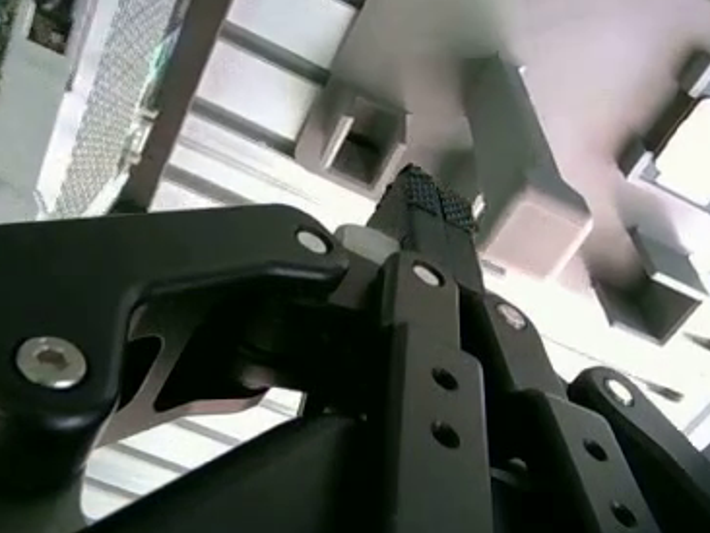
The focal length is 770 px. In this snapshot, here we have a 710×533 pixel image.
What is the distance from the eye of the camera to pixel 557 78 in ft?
1.149

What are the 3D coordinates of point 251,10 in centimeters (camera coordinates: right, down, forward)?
(-4.7, -11.5, 34.7)

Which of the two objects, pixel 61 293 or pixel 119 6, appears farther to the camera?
pixel 119 6

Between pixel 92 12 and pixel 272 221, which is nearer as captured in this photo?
pixel 272 221

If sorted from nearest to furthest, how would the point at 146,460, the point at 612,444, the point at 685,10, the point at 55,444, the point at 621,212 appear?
the point at 55,444 → the point at 612,444 → the point at 685,10 → the point at 621,212 → the point at 146,460

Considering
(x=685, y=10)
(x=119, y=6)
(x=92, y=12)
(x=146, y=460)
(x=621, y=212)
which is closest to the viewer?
(x=92, y=12)

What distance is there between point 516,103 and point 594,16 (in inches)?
2.83

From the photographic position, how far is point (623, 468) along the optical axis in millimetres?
92

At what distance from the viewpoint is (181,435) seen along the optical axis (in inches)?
19.00

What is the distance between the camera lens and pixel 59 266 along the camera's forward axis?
0.279 ft

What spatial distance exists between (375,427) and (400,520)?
0.017 meters

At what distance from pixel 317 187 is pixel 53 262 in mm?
309

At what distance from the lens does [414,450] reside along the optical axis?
0.255 feet

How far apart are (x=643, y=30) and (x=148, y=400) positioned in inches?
12.08

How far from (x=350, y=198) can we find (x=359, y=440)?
312 millimetres

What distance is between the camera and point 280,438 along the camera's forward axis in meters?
0.081

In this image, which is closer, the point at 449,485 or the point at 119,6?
the point at 449,485

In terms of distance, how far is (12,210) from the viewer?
0.732ft

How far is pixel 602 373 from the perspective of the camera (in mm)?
120

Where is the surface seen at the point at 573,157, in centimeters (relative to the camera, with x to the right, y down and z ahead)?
(10.5, -5.2, 37.0)

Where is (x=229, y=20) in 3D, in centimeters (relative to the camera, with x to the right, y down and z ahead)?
(-5.7, -11.2, 35.0)

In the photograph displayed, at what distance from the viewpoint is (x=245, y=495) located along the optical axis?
0.236ft

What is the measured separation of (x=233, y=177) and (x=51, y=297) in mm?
316
